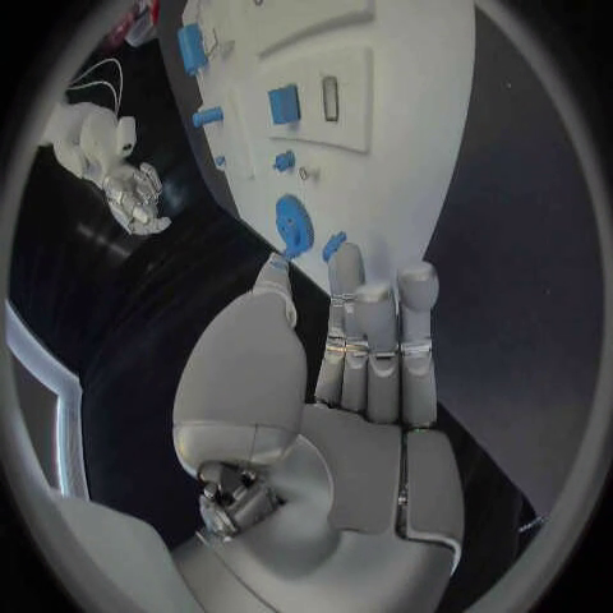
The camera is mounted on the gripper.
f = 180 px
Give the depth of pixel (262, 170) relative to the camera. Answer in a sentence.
The estimated depth of pixel (262, 170) from the camera is 7.5 inches.
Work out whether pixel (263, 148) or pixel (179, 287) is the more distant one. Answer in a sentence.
Depth comparison of pixel (263, 148) and pixel (179, 287): the farther is pixel (179, 287).
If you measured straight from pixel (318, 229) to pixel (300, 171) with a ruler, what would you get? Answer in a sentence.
The estimated distance from pixel (300, 171) to pixel (318, 229) is 2.3 inches.
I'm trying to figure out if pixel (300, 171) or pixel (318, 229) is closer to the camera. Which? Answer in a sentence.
Between pixel (300, 171) and pixel (318, 229), the lens is nearest to pixel (300, 171).
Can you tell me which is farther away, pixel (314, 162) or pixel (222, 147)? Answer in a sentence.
Between pixel (314, 162) and pixel (222, 147), the one lying at greater depth is pixel (222, 147).
